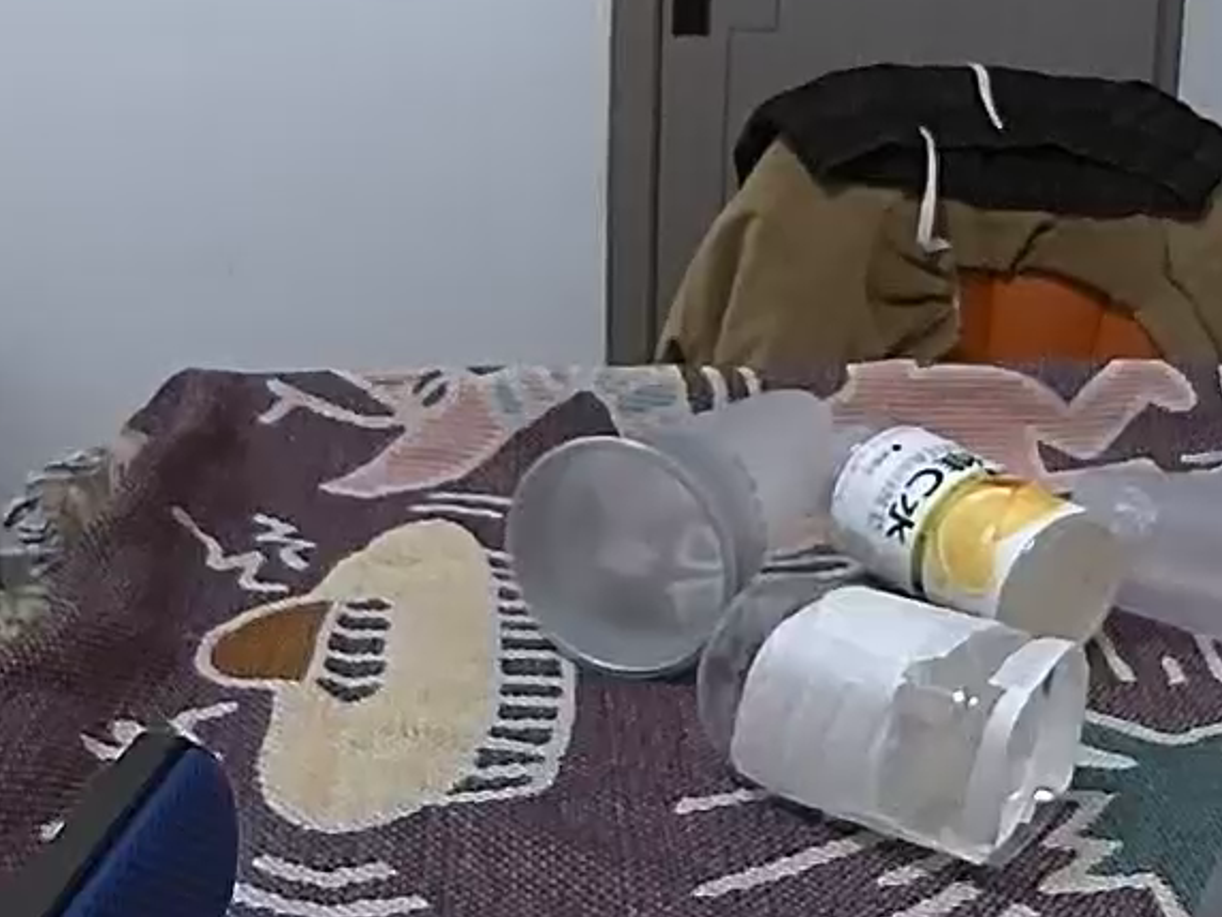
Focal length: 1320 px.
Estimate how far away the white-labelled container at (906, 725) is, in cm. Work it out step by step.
Real span ≈ 6.6 cm
Opposite edges: (876, 833), (937, 608)
Span in pixels = √((937 − 876)² + (833 − 608)²) = 233 px
Distance from the camera = focal length × real span / span in pixels = 1320 × 6.6 / 233 = 37.4 cm
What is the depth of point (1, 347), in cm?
176.7
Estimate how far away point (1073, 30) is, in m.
1.961
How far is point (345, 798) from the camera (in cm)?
37.0
